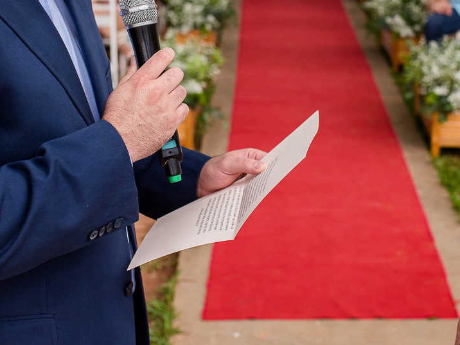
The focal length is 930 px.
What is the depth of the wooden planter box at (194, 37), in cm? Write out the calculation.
Opposite edges: (175, 35), (218, 38)
True span ≈ 38.8 cm
Apparent span = sqrt((218 - 175)^2 + (38 - 35)^2) = 43 px
Depth = focal length * true span / apparent span = 930 * 38.8 / 43 = 839.2 cm
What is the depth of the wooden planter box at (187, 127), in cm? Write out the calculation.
Opposite edges: (196, 106), (191, 148)
True span ≈ 30.5 cm
Apparent span = sqrt((196 - 191)^2 + (148 - 106)^2) = 42 px
Depth = focal length * true span / apparent span = 930 * 30.5 / 42 = 675.4 cm
